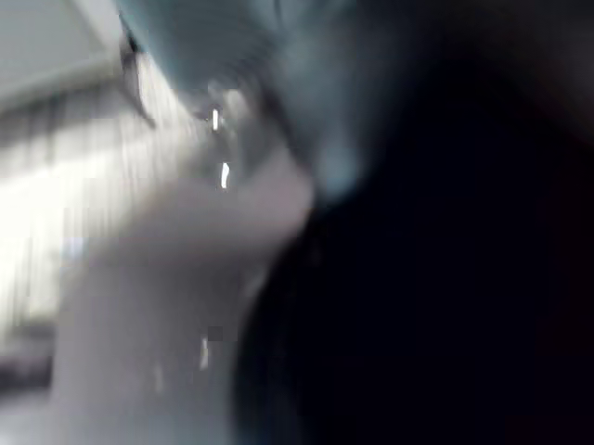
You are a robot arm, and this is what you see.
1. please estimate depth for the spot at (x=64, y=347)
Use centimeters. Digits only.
9.8
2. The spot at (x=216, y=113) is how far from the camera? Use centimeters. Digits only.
13.2
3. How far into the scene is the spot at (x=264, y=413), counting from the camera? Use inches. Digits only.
3.7
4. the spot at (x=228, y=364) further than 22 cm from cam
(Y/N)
N
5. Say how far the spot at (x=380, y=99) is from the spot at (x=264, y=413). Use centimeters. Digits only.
17.0
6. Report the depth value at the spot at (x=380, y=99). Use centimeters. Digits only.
17.2
